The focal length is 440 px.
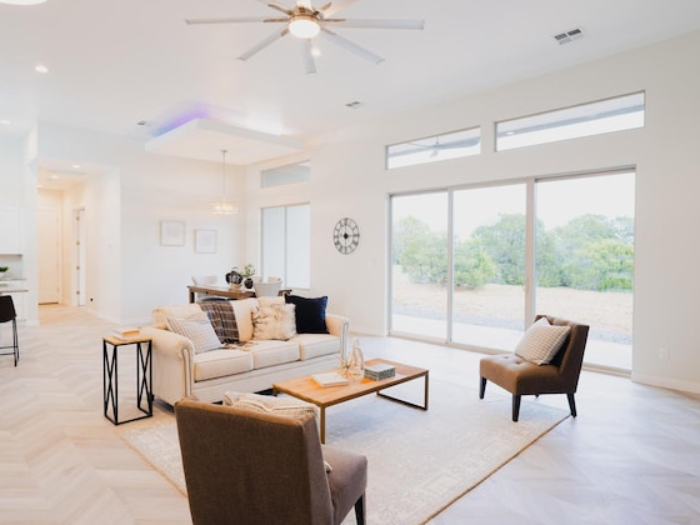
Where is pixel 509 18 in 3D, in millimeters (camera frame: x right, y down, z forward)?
(1436, -2209, 4008)

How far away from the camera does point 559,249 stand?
5373 millimetres

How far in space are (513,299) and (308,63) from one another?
12.8 feet

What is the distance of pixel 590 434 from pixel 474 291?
2.92 m

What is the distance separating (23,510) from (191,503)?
1.25 meters

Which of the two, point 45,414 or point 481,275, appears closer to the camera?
point 45,414

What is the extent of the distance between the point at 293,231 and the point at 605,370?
19.4 feet

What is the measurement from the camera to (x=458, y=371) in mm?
5025

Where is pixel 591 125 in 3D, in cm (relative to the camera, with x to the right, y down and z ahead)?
(273, -155, 506)

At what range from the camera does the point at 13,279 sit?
301 inches

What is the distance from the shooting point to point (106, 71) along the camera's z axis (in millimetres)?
5043

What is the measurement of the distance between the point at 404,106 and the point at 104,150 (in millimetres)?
5323

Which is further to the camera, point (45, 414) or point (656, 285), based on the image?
point (656, 285)

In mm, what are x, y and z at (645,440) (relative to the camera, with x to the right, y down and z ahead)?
(2157, 1301, 3283)

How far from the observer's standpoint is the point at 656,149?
4.59m

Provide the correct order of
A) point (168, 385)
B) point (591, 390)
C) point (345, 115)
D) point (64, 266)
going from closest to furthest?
point (168, 385) < point (591, 390) < point (345, 115) < point (64, 266)

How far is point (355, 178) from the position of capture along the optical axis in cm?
740

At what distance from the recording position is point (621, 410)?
3.87 metres

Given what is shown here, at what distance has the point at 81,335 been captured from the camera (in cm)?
674

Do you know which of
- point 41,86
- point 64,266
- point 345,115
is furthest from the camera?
point 64,266

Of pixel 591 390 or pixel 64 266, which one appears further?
pixel 64 266

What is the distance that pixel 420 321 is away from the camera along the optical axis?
6.75 meters

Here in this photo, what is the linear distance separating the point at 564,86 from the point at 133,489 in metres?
5.69
